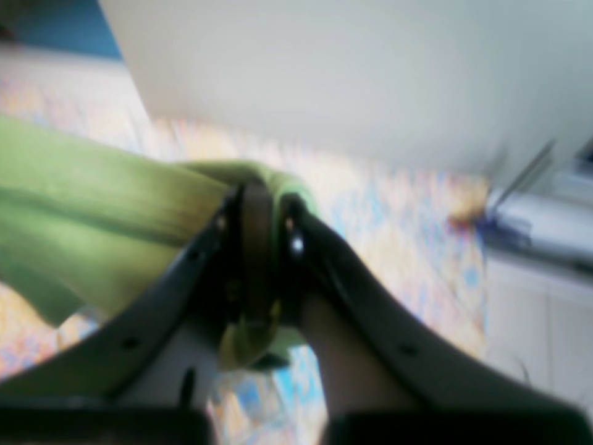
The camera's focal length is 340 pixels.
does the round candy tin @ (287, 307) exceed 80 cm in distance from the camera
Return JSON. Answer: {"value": null}
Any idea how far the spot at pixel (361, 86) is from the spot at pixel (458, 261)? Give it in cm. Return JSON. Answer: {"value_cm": 31.5}
